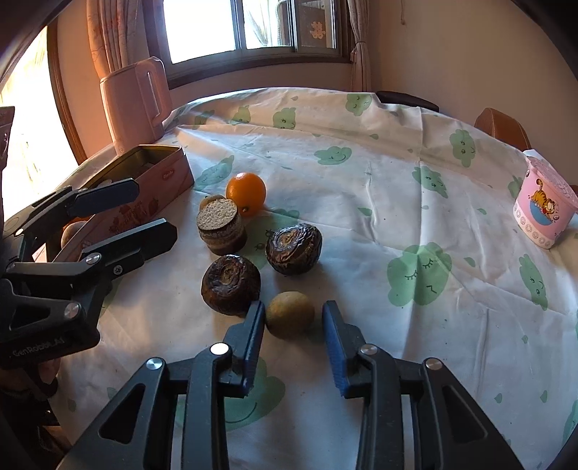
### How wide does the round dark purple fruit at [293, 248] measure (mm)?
36 mm

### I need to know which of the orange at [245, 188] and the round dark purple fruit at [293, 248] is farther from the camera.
the orange

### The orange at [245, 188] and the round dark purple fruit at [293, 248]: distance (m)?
0.076 m

